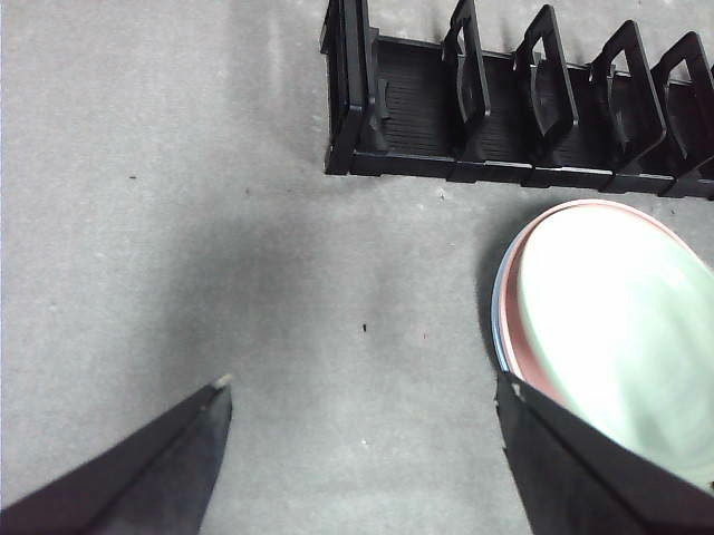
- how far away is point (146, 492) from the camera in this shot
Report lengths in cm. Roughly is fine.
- 8 cm
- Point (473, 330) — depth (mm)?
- 361 mm
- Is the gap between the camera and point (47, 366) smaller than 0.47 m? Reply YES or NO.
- YES
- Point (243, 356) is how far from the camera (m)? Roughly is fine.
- 0.31 m
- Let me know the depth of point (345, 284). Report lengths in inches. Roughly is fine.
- 14 in
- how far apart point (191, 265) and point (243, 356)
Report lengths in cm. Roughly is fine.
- 7 cm
